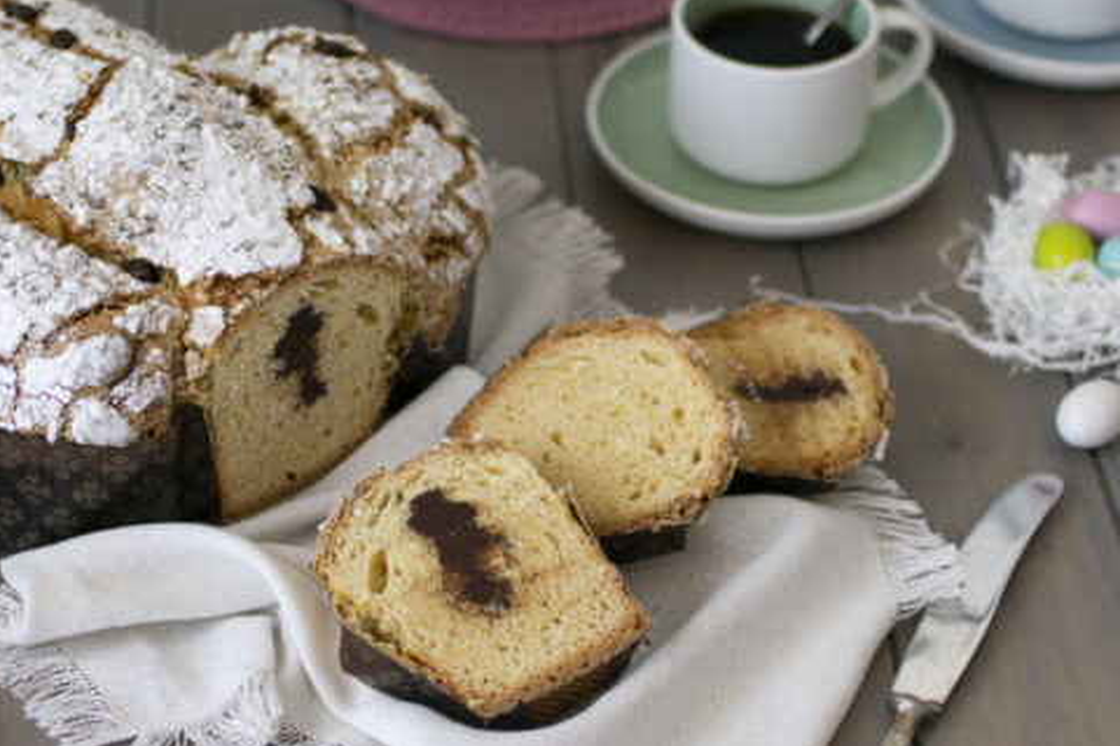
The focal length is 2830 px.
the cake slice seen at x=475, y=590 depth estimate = 35.6 inches.
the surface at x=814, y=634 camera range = 37.0 inches.
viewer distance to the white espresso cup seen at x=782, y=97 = 42.3 inches.
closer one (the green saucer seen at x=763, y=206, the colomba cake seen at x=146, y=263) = The colomba cake.
